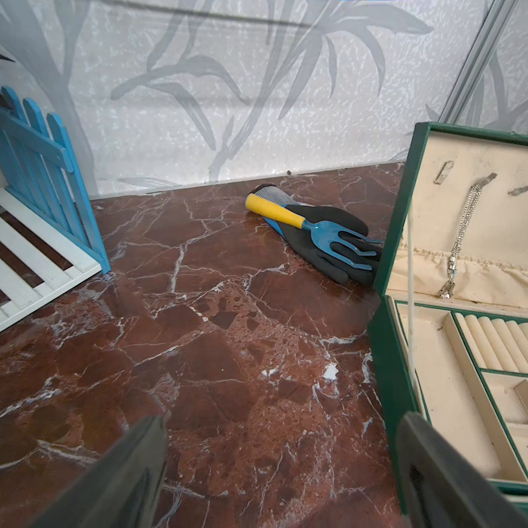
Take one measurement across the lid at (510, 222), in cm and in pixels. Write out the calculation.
Actual span ≈ 17.0 cm
Endpoints: (499, 305), (523, 135)
Apparent span = √((523 − 499)² + (305 − 135)²) = 172 px
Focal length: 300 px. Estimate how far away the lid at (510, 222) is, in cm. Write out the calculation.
Distance from the camera = focal length × actual span / apparent span = 300 × 17.0 / 172 = 29.7 cm
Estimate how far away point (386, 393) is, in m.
0.289
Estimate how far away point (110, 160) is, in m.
0.470
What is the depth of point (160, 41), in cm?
41.0
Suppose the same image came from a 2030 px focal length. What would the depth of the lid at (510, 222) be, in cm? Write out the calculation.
Distance from the camera = focal length × actual span / apparent span = 2030 × 17.0 / 172 = 200.6 cm
